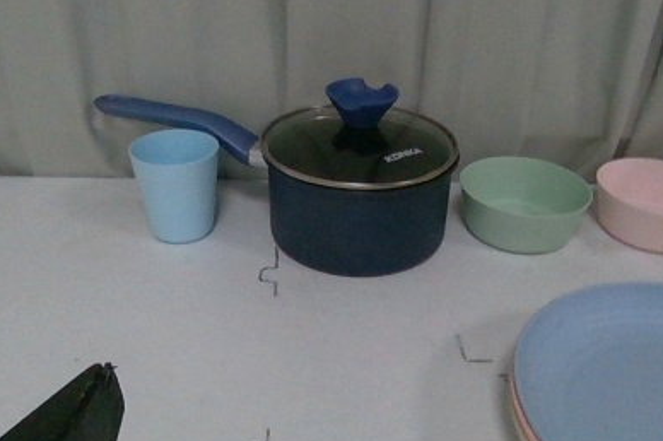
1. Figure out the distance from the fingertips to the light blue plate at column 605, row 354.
~42.1 centimetres
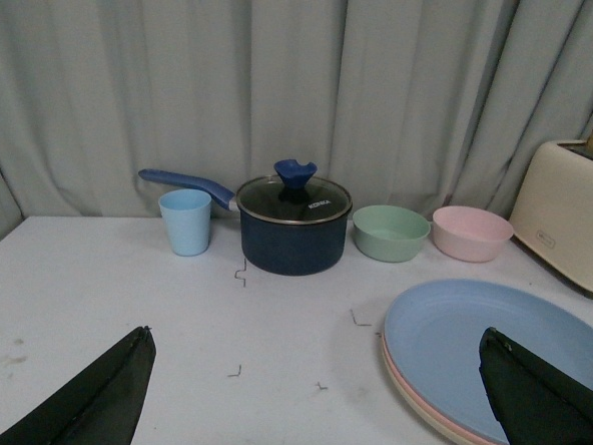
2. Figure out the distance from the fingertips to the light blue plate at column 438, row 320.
~42.3 centimetres
